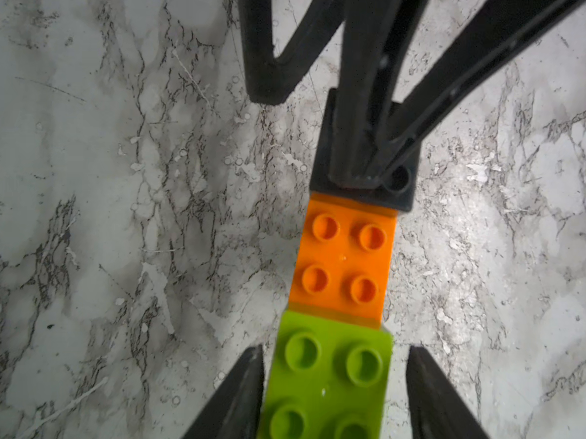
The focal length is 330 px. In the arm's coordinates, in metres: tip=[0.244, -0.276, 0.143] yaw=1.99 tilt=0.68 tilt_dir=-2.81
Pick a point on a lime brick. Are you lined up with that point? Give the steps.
Lime brick: at (326, 390)
Spot straight below the gripper: (331, 362)
Error right in the picture: about -0.002 m
Error up in the picture: about -0.002 m
Picture right, in the arm's axes = (cos(yaw), sin(yaw)) = (cos(1.99), sin(1.99)) = (-0.407, 0.913)
Picture up, in the arm's axes = (-sin(yaw), cos(yaw)) = (-0.913, -0.407)
Move = error right * picture right + error up * picture up = -0.002 * (-0.407, 0.913) + (-0.002) * (-0.913, -0.407) = (0.003, -0.001) m
Goal = tip + move = (0.244, -0.276) + (0.003, -0.001) = (0.247, -0.277) m
Length of the move = sqrt(0.003^2 + (-0.001)^2) = 0.003 m
Lined up (within 0.02 m)? 0.003 < 0.02, so yes
